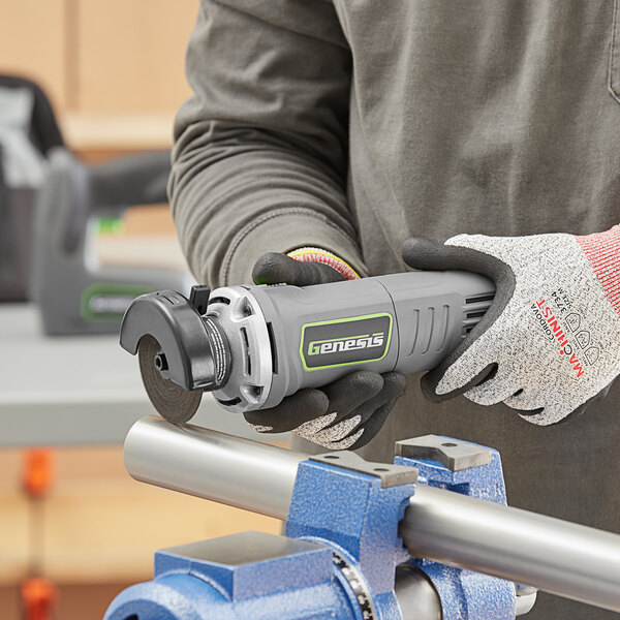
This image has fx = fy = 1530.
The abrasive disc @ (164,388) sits 104.9 centimeters from the camera.
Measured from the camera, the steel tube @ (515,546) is 87.6 centimeters away.
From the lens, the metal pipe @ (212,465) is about 98.1 centimeters away.
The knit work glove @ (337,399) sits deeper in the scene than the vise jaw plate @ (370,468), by 16.0 centimeters.
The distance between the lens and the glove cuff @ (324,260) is 119.8 centimeters.
